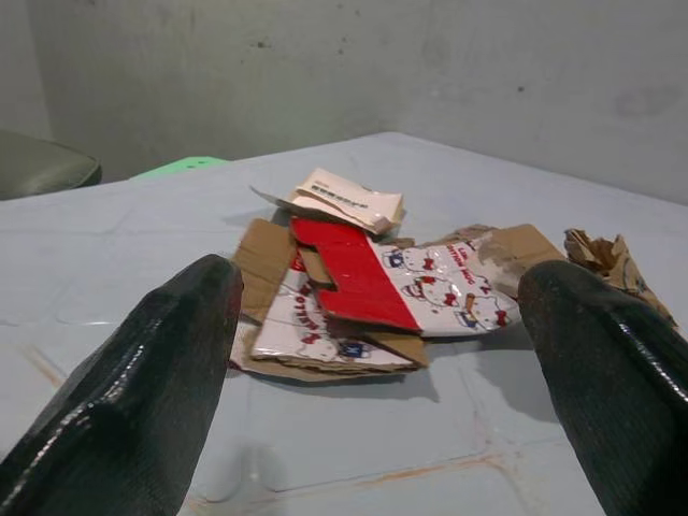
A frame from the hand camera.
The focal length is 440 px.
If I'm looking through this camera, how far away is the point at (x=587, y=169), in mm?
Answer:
794mm
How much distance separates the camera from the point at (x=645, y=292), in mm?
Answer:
221mm
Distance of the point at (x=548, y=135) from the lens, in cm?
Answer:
80.6cm
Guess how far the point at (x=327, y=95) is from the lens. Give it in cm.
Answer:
92.8cm
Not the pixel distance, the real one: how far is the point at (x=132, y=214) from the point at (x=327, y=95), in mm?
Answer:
660mm
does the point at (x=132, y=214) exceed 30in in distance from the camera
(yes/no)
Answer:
No
